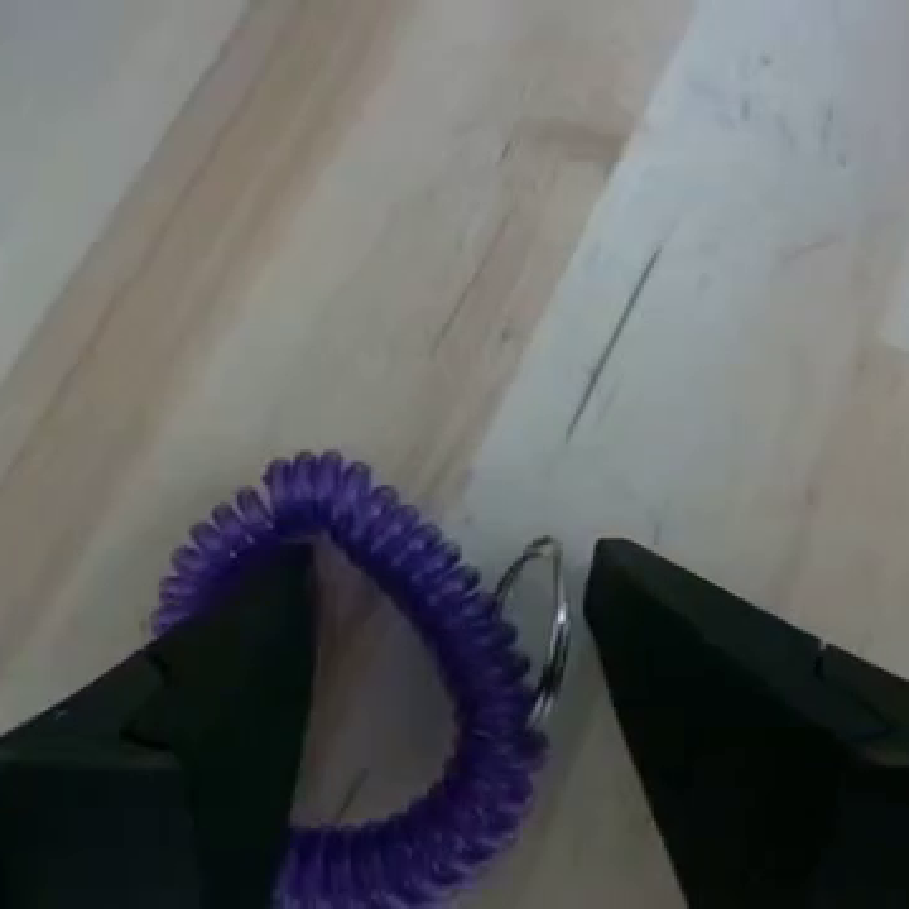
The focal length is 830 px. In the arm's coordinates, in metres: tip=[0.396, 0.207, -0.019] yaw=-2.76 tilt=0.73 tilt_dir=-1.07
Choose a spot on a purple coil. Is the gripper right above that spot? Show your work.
Purple coil: at (349, 662)
Going straight down, the gripper lands at: (476, 592)
Gap right in the picture: about -0.014 m
Gap up in the picture: about -0.011 m
Picture right, in the arm's axes = (cos(yaw), sin(yaw)) = (cos(-2.76), sin(-2.76)) = (-0.928, -0.372)
Picture up, in the arm's axes = (-sin(yaw), cos(yaw)) = (0.372, -0.928)
Move = gap right * picture right + gap up * picture up = -0.014 * (-0.928, -0.372) + (-0.011) * (0.372, -0.928) = (0.009, 0.015) m
New position = tip + move = (0.396, 0.207) + (0.009, 0.015) = (0.405, 0.222) m
Distance to move = sqrt(0.009^2 + 0.015^2) = 0.017 m
Lined up (within 0.02 m)? 0.017 < 0.02, so yes
